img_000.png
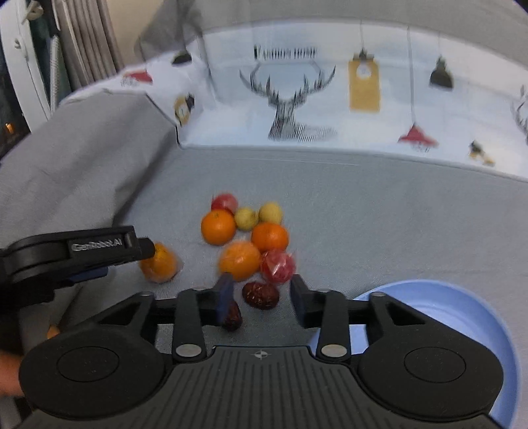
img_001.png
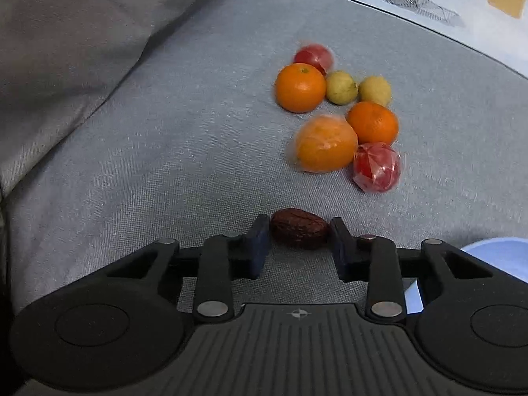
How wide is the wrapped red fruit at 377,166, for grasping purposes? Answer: 3.0 centimetres
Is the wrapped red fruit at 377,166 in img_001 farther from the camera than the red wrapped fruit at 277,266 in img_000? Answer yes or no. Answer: no
